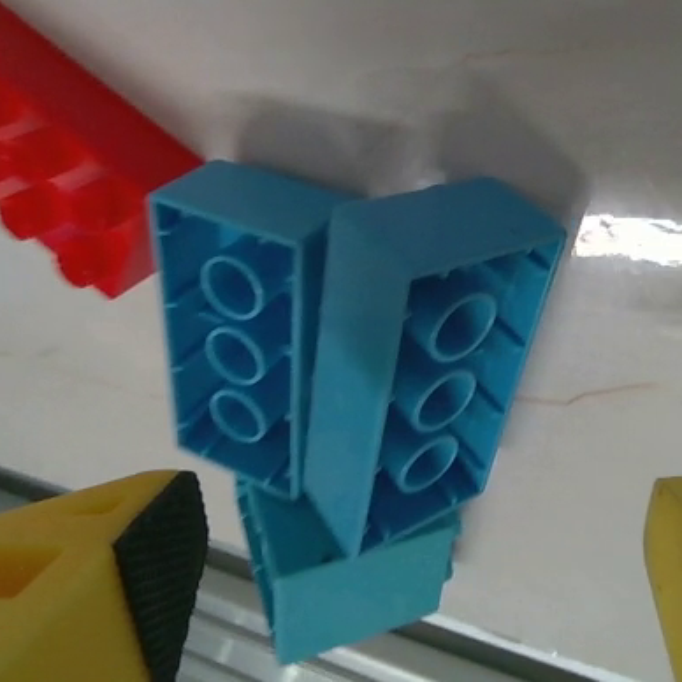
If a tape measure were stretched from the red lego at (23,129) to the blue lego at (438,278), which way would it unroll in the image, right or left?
right
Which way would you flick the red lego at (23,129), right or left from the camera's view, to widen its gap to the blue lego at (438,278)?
left
